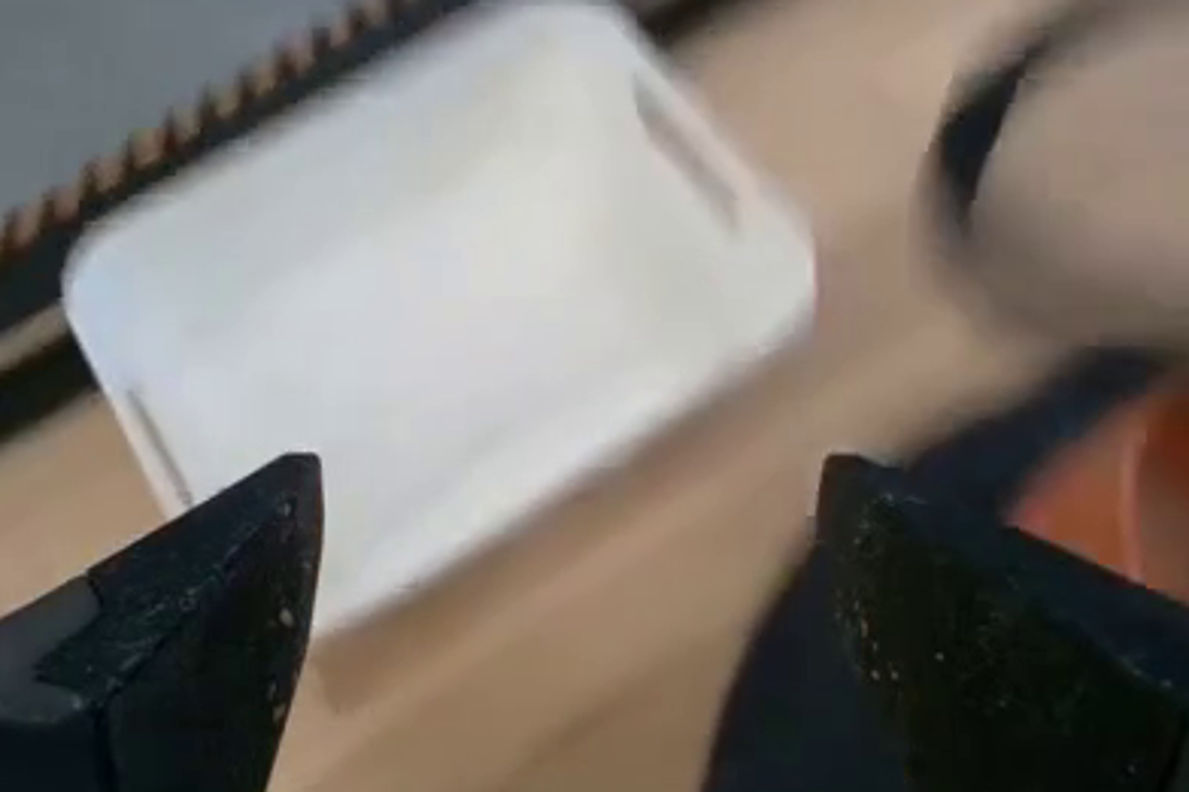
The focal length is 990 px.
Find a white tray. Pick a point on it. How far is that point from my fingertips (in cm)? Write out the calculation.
Where the fingertips would meet: at (567, 492), depth ~ 11.0 cm
White tray: at (441, 280), depth ~ 37.8 cm
Forward = object depth - fingertip depth = 37.8 - 11.0 = 26.8 cm
Right of the fingertips ~ -2.3 cm
Down from the fingertips ~ -3.4 cm
Total distance = sqrt(forward**2 + right**2 + down**2) = sqrt(26.8**2 + (-2.3)**2 + (-3.4)**2) = 27.1 cm
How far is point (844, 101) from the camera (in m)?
0.40
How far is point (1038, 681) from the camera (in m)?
0.07
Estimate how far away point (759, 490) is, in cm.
34.4
